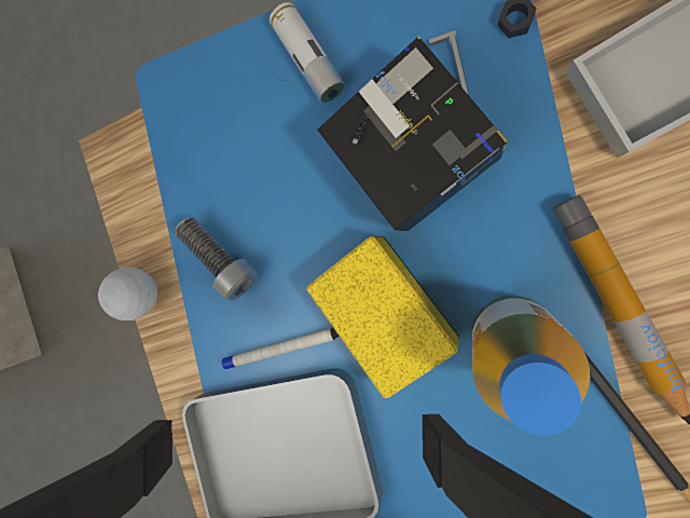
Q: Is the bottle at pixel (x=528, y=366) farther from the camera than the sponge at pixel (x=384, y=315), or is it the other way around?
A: The sponge
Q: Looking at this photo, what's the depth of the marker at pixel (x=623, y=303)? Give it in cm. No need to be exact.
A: 26 centimeters
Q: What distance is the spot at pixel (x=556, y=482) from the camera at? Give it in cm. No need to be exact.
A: 29 centimeters
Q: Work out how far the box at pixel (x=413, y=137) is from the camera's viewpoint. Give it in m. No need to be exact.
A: 0.25 meters
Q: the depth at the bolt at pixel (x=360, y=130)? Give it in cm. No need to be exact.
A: 25 centimeters
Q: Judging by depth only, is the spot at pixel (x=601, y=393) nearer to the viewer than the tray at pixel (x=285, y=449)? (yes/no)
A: Yes
